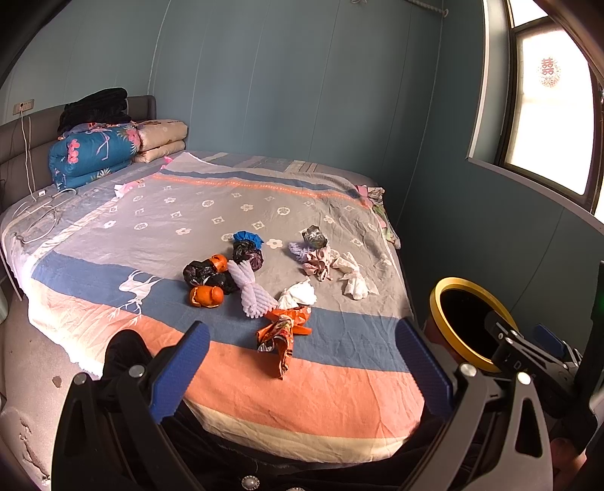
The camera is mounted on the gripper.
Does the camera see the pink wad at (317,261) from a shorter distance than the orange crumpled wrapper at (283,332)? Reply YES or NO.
NO
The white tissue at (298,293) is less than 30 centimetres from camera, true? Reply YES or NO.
NO
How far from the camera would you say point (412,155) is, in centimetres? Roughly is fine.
about 160 centimetres
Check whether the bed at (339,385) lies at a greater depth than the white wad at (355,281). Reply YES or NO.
NO
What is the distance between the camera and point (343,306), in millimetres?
about 461 millimetres
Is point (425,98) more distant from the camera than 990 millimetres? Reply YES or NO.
YES
